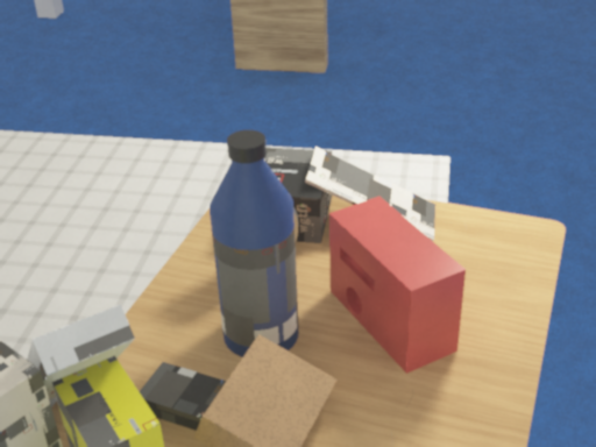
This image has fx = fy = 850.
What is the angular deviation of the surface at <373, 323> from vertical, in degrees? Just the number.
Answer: 0
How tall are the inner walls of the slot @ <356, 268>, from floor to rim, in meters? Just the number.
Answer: 0.005
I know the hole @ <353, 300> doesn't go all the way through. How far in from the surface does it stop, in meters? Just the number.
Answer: 0.007
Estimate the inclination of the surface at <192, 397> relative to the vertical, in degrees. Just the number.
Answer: 90
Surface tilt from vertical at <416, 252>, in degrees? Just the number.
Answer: 90
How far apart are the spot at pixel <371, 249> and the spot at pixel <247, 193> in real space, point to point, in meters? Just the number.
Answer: 0.126
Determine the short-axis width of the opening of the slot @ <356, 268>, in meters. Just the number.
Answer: 0.013
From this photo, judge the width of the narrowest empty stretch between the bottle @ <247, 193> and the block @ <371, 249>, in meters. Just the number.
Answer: 0.050
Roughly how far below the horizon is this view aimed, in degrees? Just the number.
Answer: 35
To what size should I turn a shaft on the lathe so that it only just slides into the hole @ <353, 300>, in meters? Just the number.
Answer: 0.027
